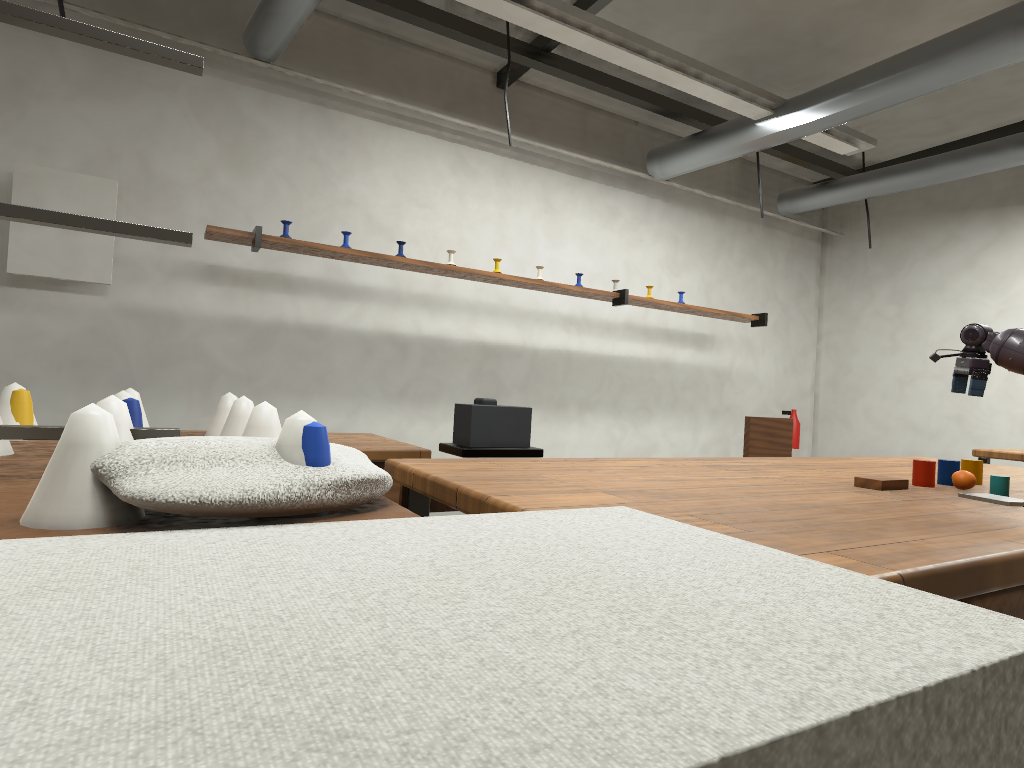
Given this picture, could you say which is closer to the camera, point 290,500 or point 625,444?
point 290,500

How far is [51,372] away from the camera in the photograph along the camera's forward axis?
4.106 meters

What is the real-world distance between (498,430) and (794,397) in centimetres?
643.2

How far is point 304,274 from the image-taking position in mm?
4903

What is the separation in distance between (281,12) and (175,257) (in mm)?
1826

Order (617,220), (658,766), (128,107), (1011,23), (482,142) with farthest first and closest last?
(617,220), (482,142), (128,107), (1011,23), (658,766)

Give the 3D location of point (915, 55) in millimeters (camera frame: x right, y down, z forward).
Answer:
(2734, -2226, 4171)

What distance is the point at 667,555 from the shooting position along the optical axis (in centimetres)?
54.5

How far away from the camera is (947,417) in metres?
6.748

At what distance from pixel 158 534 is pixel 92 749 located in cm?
33.6

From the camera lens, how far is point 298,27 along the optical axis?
158.87 inches

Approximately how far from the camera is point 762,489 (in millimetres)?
1629

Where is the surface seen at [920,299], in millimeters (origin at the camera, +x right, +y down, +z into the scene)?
(4683, -969, 7058)

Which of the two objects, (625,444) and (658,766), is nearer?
(658,766)

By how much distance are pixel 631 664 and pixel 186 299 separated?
16.066 feet

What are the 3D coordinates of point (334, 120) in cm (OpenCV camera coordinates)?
(-144.3, -214.2, 500.4)

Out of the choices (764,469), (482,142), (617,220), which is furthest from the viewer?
(617,220)

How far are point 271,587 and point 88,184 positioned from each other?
4721 mm

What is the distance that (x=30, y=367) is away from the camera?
4.051 m

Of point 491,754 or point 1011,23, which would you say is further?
point 1011,23

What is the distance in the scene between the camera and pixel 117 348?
4288 mm

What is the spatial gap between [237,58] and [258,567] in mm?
4943

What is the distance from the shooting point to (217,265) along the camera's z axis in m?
4.592
